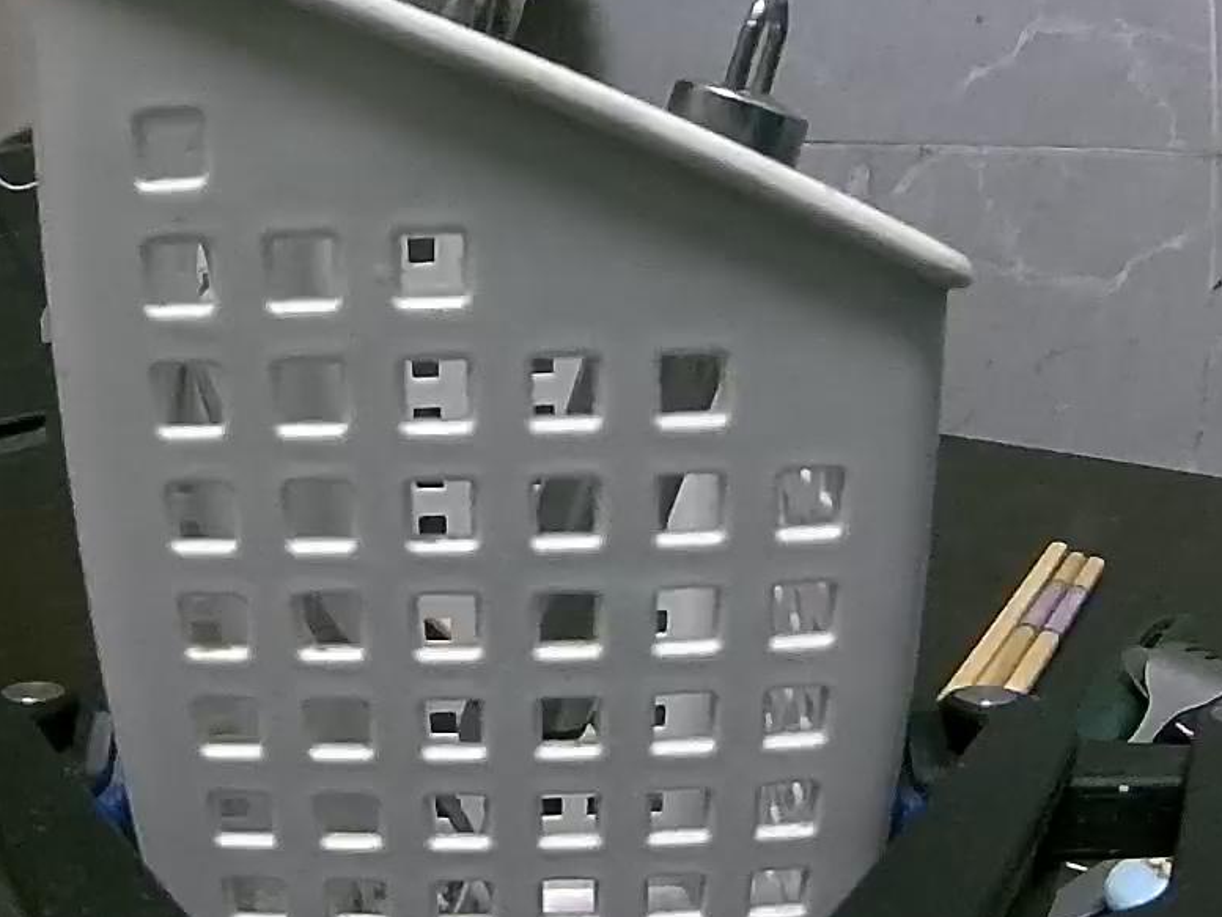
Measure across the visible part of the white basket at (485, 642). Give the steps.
Physical size ≈ 7.3 cm
Edges: (63, 422), (936, 425)
Size in the image = √((936 - 63)² + (425 - 422)²) = 873 px
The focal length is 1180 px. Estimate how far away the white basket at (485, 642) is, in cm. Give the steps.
Depth = focal length × physical size / size in the image = 1180 × 7.3 / 873 = 9.9 cm
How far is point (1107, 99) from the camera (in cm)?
47.5
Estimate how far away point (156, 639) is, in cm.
9.8
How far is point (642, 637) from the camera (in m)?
0.10
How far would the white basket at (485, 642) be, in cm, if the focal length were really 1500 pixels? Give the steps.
Depth = focal length × physical size / size in the image = 1500 × 7.3 / 873 = 12.5 cm
